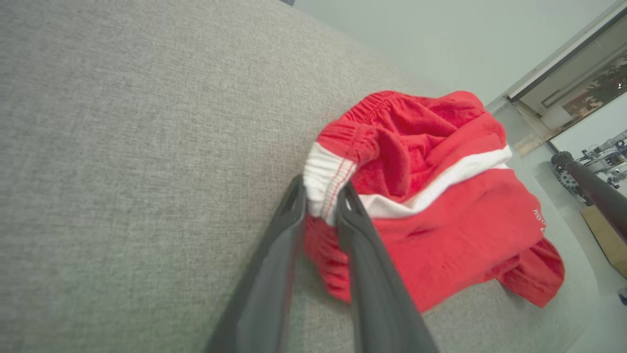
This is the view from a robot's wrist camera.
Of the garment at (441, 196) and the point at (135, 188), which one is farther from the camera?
garment at (441, 196)
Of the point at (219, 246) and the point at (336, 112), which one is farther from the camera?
point at (336, 112)
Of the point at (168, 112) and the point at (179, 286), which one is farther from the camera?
point at (168, 112)
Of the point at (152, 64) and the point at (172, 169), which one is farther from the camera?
point at (152, 64)
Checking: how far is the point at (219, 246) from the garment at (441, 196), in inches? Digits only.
4.9
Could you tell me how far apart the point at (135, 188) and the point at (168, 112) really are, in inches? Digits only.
1.8
